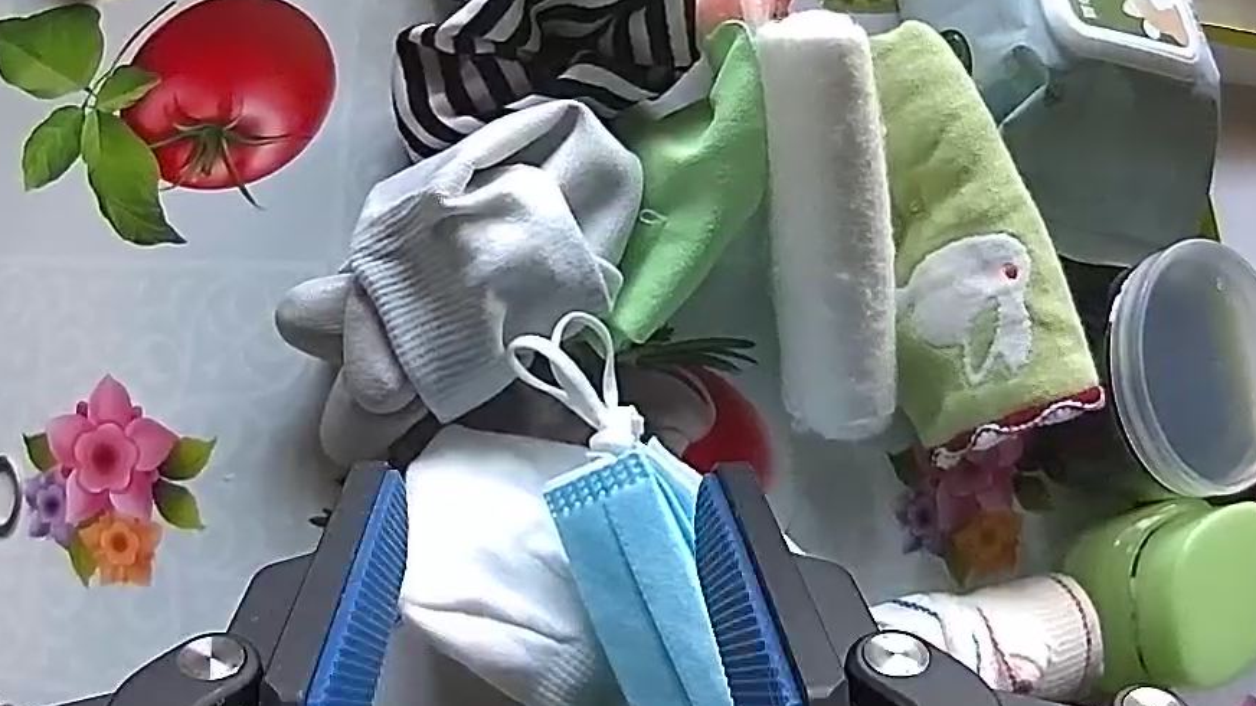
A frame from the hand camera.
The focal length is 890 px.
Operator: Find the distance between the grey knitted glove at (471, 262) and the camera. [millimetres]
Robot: 198
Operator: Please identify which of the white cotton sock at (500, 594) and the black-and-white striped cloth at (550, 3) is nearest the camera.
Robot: white cotton sock
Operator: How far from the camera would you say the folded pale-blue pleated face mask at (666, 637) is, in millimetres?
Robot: 165
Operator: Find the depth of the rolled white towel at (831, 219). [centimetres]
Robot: 19.5
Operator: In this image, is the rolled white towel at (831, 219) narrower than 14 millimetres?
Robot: no
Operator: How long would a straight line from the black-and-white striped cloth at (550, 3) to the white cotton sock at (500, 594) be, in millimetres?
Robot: 149
